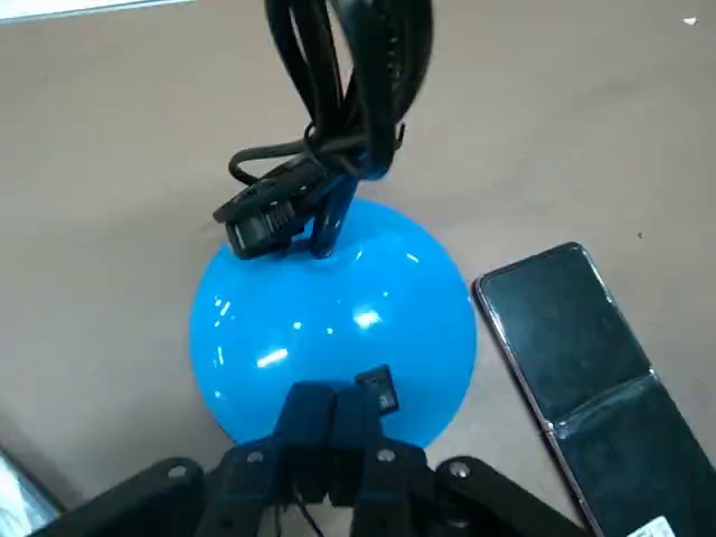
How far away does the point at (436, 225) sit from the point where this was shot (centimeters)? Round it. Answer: 25 centimeters from the camera.
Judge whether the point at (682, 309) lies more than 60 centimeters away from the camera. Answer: No.
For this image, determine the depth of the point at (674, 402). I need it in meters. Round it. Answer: It's roughly 0.23 meters from the lens.
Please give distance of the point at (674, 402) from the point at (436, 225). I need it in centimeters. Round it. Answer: My estimate is 16 centimeters.
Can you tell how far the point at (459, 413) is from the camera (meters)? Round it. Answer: Somewhere near 0.22 meters.
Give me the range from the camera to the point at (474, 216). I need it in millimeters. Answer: Roughly 254 millimeters from the viewpoint.
